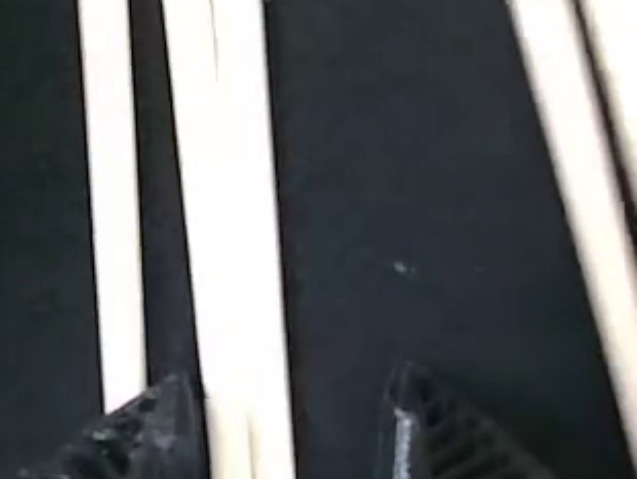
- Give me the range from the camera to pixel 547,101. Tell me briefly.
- 4.8 inches or so.
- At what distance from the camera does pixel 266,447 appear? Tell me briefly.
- Maybe 5.1 inches.
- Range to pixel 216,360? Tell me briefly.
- It's about 5.0 inches away.
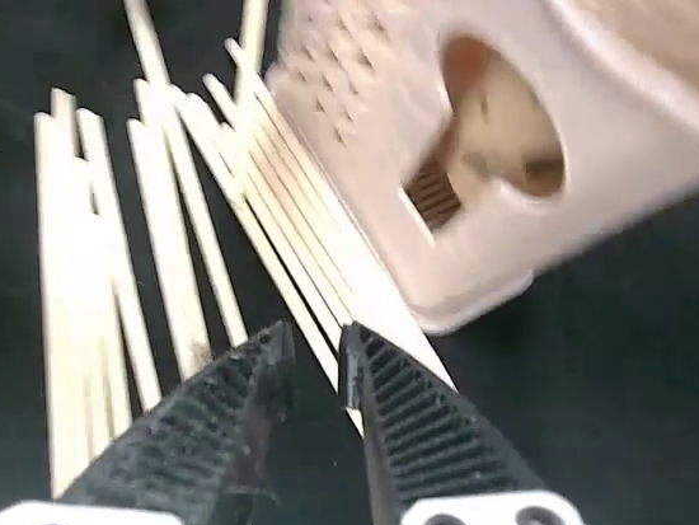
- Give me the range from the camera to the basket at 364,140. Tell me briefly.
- 8.1 inches or so.
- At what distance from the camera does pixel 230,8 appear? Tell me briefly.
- Maybe 10.2 inches.
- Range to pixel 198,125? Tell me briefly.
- It's about 9.5 inches away.
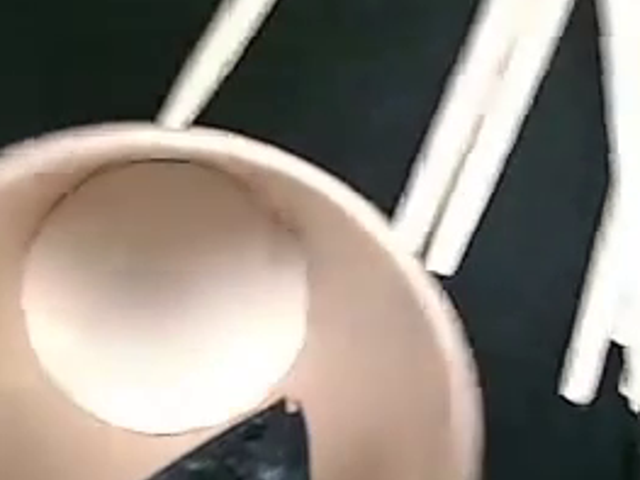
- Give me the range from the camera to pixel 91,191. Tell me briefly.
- 8.0 inches or so.
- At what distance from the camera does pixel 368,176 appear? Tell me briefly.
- Maybe 8.1 inches.
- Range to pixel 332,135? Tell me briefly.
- It's about 8.0 inches away.
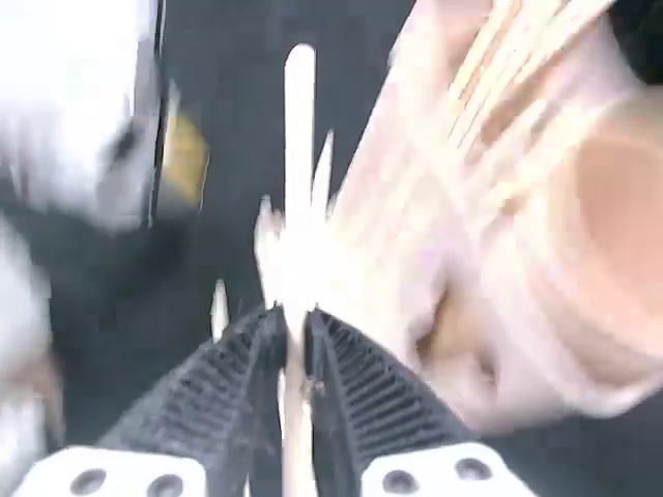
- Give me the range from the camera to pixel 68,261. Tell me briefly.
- 10.5 inches or so.
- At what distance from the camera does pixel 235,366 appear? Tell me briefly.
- Maybe 4.0 inches.
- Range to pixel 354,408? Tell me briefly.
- It's about 3.6 inches away.
